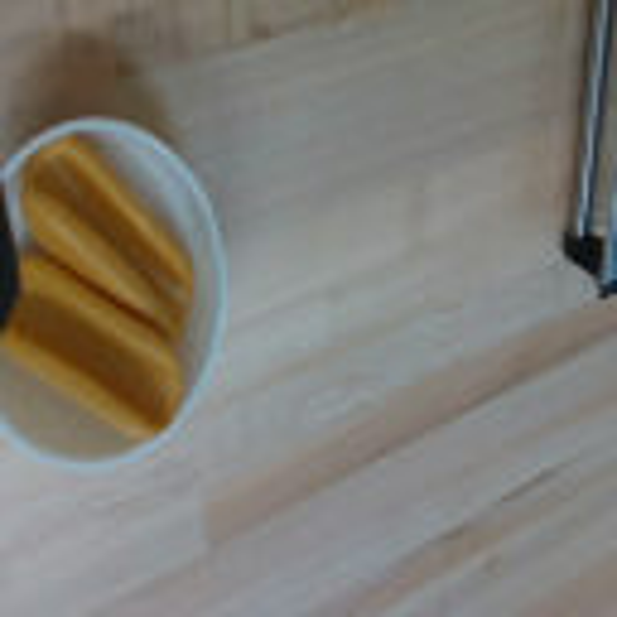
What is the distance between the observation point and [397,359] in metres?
0.403

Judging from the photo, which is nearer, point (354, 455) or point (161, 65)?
point (161, 65)

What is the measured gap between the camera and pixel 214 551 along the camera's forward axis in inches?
15.05

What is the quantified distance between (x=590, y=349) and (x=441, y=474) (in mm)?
145

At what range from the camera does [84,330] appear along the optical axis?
0.278 metres

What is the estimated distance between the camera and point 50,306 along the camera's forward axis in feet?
0.889

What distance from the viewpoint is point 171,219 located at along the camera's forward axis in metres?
0.305

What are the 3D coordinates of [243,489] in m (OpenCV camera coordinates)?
(-0.042, 0.087, 0.379)

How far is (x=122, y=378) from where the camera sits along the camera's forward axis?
0.285 meters

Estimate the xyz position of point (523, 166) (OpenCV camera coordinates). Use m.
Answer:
(0.142, -0.070, 0.397)

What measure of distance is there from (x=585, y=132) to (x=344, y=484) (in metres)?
0.239

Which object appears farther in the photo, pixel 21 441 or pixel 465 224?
pixel 465 224

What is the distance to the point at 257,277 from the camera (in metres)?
0.346

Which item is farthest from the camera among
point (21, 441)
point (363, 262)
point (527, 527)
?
point (527, 527)

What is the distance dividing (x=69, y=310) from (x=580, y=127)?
331mm

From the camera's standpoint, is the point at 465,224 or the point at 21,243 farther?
the point at 465,224

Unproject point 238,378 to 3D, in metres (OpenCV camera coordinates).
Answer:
(-0.043, 0.032, 0.359)

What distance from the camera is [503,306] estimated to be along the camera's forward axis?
1.400 ft

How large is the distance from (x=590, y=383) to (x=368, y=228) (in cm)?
24.4

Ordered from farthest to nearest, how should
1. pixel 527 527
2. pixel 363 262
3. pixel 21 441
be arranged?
1. pixel 527 527
2. pixel 363 262
3. pixel 21 441

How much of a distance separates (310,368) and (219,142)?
12.3 cm

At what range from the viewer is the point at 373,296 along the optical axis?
15.04 inches

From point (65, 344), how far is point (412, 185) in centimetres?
21.2
